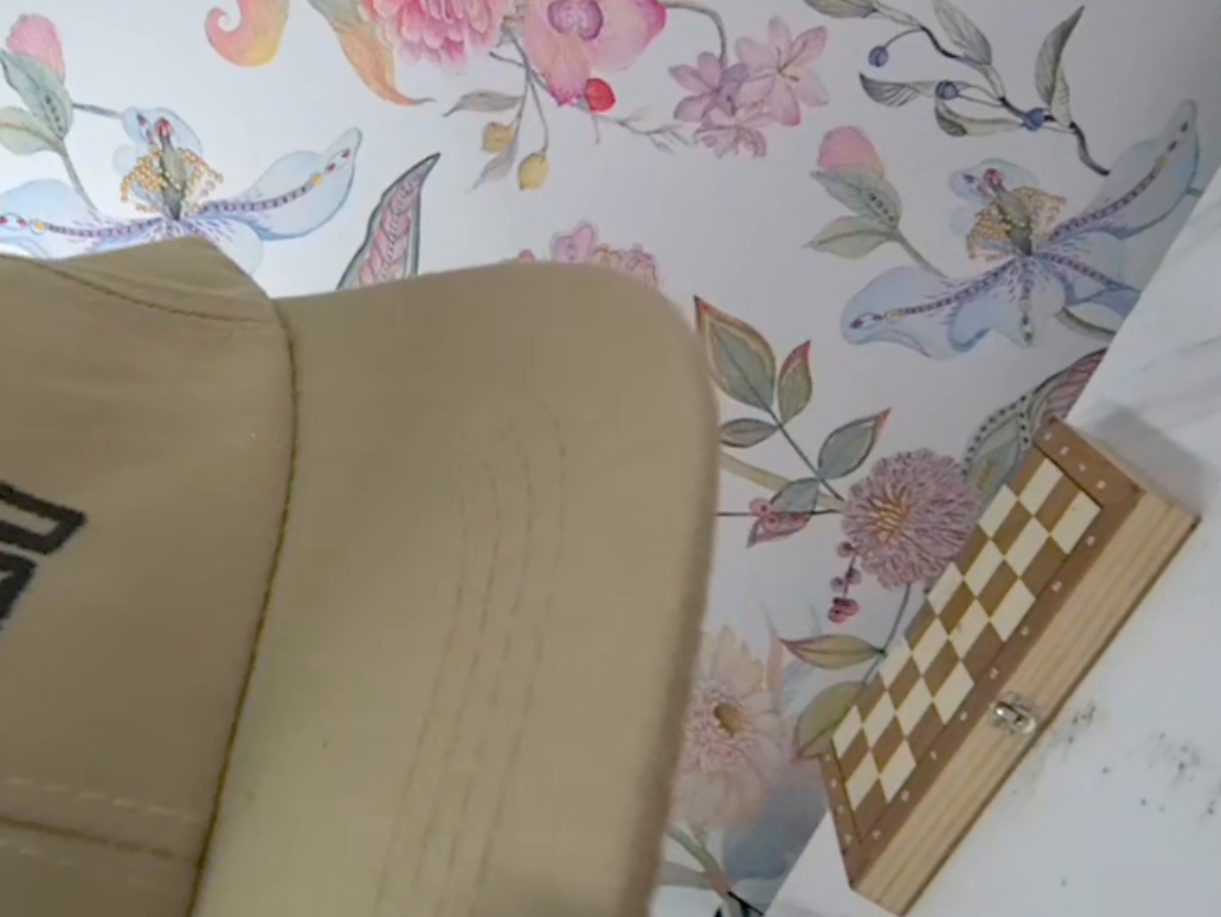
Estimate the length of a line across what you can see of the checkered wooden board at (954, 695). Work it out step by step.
True size ≈ 23.7 cm
Edge pixels: (842, 847), (1121, 471)
Size in pixels = √((1121 - 842)² + (847 - 471)²) = 468 px
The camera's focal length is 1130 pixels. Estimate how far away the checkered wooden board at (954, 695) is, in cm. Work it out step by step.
Depth = focal length · true size / size in pixels = 1130 · 23.7 / 468 = 57.2 cm
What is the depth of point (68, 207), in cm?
79.0
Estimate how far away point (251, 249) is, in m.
0.784
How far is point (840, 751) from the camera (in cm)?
68.3
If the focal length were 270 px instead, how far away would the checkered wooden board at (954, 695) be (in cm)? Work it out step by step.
Depth = focal length · true size / size in pixels = 270 · 23.7 / 468 = 13.7 cm
